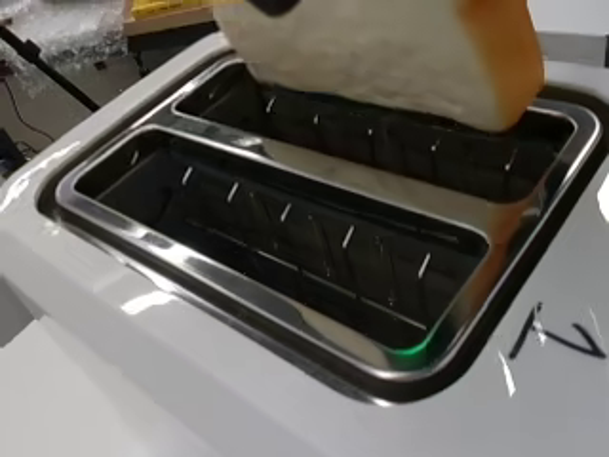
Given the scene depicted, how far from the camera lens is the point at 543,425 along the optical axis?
10.3cm

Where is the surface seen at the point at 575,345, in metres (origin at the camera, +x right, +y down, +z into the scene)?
(0.051, 0.022, 0.111)

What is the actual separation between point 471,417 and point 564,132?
3.65 inches

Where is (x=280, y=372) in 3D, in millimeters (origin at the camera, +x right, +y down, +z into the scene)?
(-6, 32, 127)

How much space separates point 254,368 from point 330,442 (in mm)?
26

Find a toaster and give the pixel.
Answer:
[172, 362]

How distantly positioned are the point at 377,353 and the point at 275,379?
0.91 inches

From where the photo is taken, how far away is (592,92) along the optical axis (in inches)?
6.57

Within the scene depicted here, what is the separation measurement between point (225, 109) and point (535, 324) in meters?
0.162

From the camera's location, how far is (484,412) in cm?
10.7

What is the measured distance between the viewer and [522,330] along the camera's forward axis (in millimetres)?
117

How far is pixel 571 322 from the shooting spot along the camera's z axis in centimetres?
11.5

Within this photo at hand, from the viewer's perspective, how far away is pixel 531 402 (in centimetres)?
10.6

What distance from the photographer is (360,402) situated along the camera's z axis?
0.116 meters

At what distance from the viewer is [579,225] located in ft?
0.435
